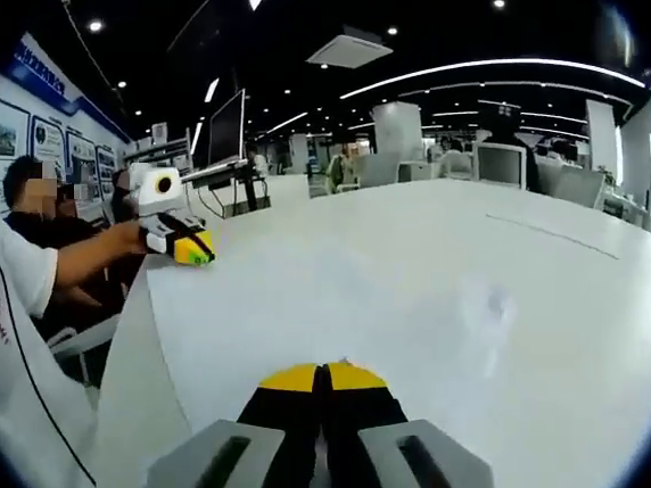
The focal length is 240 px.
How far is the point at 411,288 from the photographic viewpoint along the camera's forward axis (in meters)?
0.186

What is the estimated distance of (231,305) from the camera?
188mm

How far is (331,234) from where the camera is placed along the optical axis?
34.6cm

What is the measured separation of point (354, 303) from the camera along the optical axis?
0.177 meters

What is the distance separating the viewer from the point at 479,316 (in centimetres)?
13.7

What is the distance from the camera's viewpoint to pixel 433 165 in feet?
10.492

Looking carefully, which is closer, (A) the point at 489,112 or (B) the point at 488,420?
(B) the point at 488,420

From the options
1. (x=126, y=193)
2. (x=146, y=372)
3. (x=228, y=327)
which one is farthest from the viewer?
(x=126, y=193)

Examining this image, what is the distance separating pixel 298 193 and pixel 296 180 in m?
0.128

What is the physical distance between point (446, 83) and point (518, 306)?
616.3cm

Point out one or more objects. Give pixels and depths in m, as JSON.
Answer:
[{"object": "monitor", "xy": [227, 126], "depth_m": 0.724}]

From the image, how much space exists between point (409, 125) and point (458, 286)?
23.776 feet

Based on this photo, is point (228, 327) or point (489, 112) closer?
point (228, 327)

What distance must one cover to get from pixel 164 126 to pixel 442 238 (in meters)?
5.057

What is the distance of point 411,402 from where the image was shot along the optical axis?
0.089 metres

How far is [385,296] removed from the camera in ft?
0.591

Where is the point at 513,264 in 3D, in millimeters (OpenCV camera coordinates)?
(200, 18, 196)

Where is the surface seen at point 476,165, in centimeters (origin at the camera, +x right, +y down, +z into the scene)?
(115.4, -61.8, 150.9)
